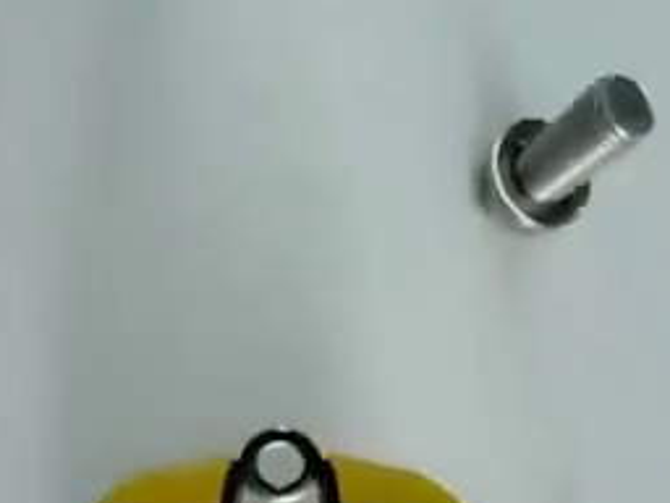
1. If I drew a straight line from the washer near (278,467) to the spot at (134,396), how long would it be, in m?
about 0.052 m
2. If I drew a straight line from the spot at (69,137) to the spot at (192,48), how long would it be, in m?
about 0.053 m
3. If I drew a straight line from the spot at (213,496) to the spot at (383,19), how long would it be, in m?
about 0.165 m
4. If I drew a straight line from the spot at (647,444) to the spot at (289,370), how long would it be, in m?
about 0.129 m
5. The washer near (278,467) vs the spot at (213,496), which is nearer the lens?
the spot at (213,496)
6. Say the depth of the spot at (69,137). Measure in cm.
about 16.8 cm
